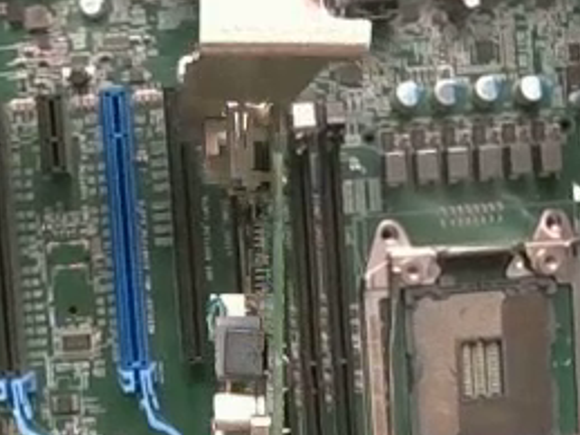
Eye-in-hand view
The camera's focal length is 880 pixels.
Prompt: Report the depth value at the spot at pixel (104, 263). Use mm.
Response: around 288 mm

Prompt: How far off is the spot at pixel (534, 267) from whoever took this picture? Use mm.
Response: around 305 mm

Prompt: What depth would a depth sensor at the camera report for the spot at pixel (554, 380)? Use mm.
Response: around 308 mm

